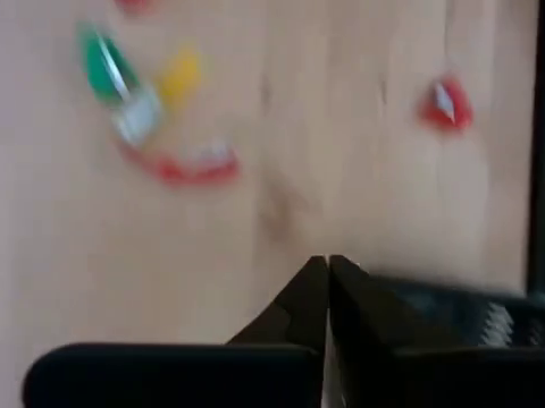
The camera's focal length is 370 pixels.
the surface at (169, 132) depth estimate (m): 0.236
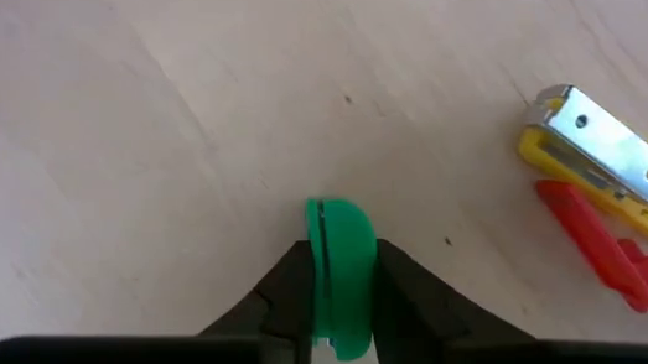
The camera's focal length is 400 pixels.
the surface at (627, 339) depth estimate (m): 0.105
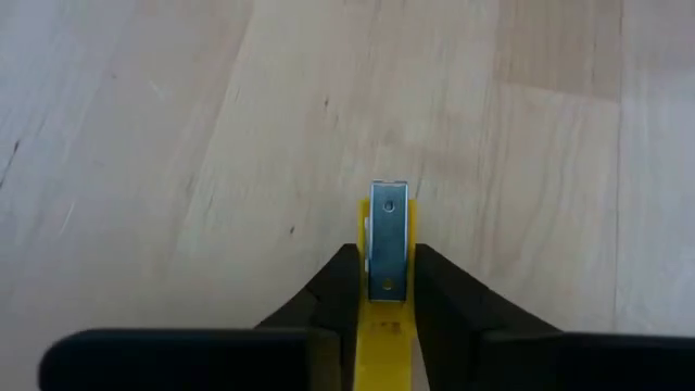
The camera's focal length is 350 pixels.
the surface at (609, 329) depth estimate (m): 0.097
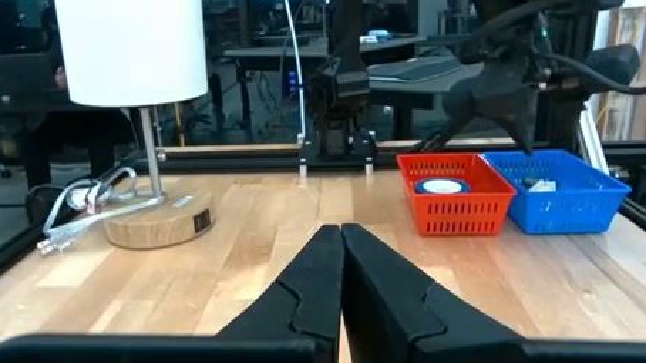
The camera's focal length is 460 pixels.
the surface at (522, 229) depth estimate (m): 0.557
